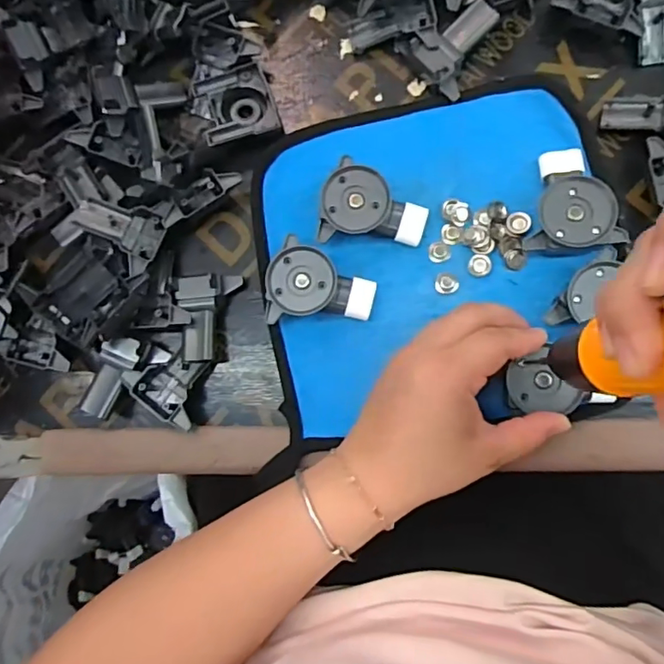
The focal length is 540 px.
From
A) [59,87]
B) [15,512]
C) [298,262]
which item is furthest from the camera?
[15,512]

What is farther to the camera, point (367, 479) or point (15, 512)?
point (15, 512)

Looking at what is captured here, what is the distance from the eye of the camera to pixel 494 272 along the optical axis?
343mm

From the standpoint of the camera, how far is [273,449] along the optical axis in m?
0.332

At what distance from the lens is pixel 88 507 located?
2.274 feet

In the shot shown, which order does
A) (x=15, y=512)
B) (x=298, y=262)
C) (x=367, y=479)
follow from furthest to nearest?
(x=15, y=512) → (x=298, y=262) → (x=367, y=479)

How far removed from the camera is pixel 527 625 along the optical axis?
266 millimetres

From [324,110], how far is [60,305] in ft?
0.726

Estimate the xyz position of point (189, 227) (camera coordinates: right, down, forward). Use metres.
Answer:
(-0.096, -0.070, 0.363)

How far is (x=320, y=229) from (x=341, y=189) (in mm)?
28

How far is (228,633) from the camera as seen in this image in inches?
10.88

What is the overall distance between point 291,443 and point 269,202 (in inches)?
6.20

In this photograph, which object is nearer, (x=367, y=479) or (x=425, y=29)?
(x=367, y=479)

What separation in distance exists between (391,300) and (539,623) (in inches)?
7.61

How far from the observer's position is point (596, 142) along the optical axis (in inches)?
13.68

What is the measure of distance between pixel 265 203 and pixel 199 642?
0.257 m

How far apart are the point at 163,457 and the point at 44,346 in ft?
0.385

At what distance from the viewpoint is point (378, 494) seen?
0.910 ft

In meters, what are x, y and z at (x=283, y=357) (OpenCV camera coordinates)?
(-0.032, 0.016, 0.352)

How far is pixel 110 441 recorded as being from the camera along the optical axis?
1.178 feet

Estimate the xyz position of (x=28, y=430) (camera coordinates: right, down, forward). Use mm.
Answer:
(-209, 68, 372)

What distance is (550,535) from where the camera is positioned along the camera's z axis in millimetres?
380
